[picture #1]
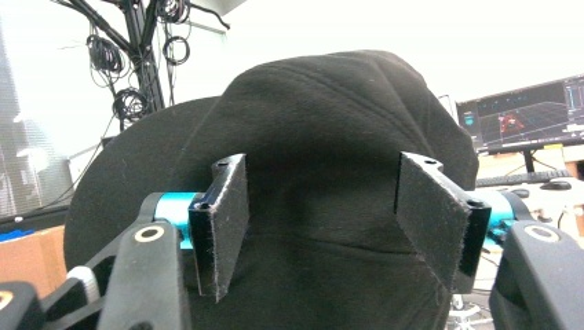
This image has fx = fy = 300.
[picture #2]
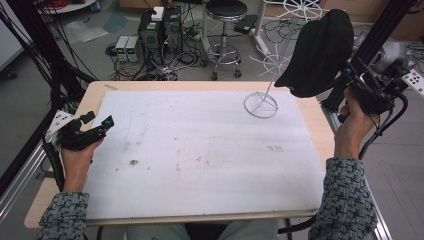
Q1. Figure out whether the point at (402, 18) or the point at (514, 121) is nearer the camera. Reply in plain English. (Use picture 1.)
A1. The point at (514, 121), it seems.

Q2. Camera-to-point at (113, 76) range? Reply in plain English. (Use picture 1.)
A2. Close to 1.50 m.

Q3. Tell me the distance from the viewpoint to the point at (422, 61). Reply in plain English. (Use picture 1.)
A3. About 2.76 m.

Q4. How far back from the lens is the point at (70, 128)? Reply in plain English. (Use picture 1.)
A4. Close to 2.52 m.

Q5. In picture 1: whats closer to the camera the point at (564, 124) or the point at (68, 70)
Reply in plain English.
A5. The point at (564, 124) is in front.

